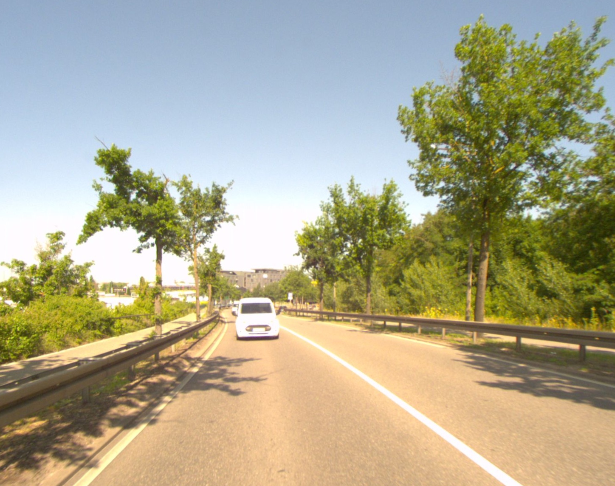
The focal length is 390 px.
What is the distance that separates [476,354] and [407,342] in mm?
4219

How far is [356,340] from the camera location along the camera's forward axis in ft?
52.2

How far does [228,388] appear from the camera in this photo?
283 inches

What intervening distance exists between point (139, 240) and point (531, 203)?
1267 cm

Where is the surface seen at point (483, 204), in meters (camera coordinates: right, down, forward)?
(5.53, -1.13, 13.25)

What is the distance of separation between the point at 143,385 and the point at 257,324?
8.48 meters

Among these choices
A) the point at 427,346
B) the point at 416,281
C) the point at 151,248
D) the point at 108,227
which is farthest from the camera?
the point at 416,281

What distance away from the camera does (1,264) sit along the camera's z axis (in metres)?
16.1

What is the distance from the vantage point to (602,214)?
25288 mm

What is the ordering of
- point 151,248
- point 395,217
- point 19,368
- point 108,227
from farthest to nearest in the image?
point 395,217 > point 151,248 > point 108,227 > point 19,368

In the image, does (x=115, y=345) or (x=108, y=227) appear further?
(x=115, y=345)

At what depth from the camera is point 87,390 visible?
14.7ft

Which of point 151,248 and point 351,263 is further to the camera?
point 351,263

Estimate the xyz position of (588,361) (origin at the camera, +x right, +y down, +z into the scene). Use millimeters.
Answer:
(6630, 2856, 9504)

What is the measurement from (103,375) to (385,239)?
19.6m

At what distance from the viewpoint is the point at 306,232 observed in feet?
123

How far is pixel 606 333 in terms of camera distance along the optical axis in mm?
16055

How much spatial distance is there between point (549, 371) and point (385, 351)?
4891mm

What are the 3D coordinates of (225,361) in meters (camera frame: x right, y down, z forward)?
(-2.38, 3.38, 10.55)

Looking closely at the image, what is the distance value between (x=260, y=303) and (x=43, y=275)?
406 inches

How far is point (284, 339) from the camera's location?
16960 millimetres

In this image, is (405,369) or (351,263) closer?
(405,369)

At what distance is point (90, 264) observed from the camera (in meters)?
18.9
